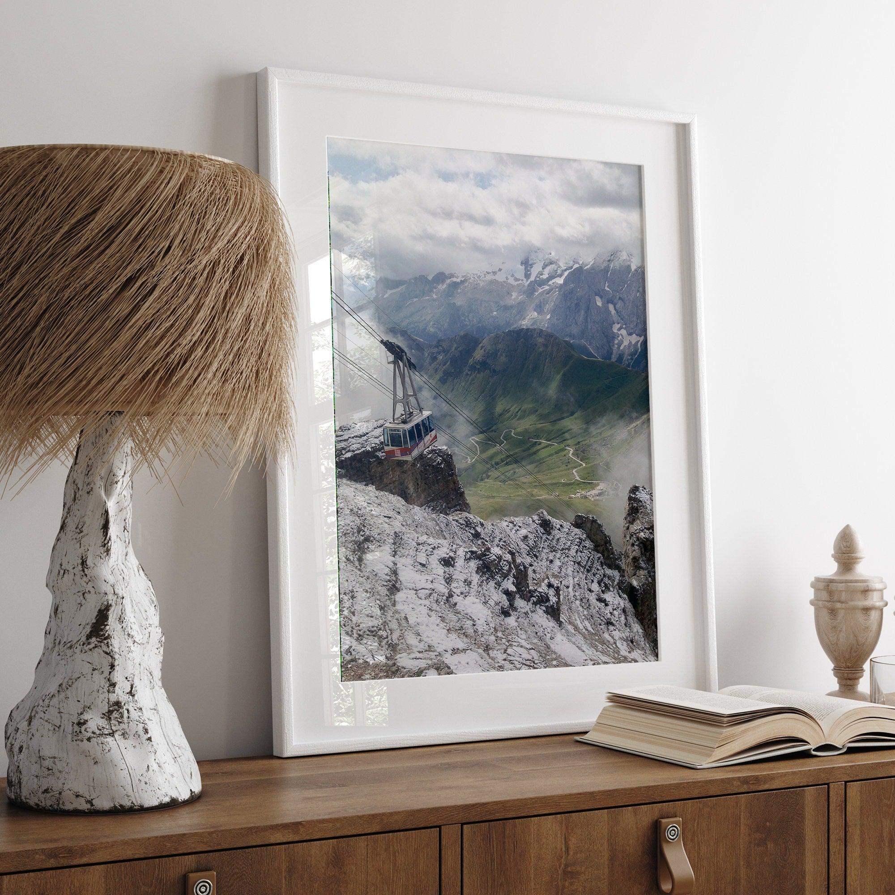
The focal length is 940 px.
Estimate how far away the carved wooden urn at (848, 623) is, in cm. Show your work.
Edges: (857, 536), (827, 694)
True size ≈ 26.1 cm
Size in the image = √((857 - 827)² + (694 - 536)²) = 161 px
Depth = focal length × true size / size in the image = 940 × 26.1 / 161 = 152.4 cm
